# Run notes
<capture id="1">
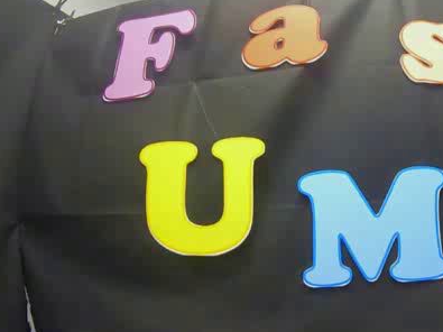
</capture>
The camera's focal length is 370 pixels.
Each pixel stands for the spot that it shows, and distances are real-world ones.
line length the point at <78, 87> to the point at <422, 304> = 46.1 inches.
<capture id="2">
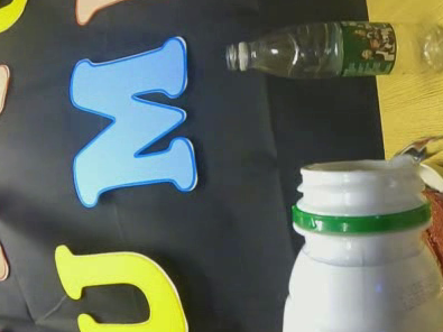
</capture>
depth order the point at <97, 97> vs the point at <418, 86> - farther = The point at <97, 97>.
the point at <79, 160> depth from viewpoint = 30.6 inches.
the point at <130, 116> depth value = 29.5 inches.
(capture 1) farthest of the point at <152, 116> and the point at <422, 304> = The point at <152, 116>.
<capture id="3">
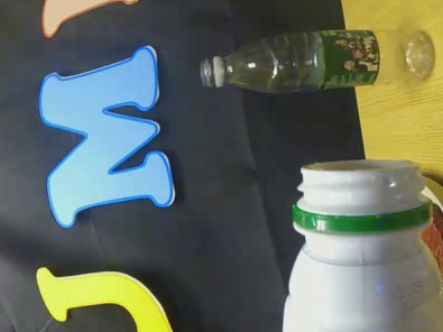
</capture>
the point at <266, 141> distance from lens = 26.0 inches.
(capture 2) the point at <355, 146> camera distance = 25.1 inches.
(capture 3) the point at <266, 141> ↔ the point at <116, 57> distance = 15.1 inches.
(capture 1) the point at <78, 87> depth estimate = 42.7 inches.
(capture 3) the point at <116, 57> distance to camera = 28.6 inches.
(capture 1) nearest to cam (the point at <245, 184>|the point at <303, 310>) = The point at <303, 310>.
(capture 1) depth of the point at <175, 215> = 34.4 inches.
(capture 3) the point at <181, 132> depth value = 27.1 inches.
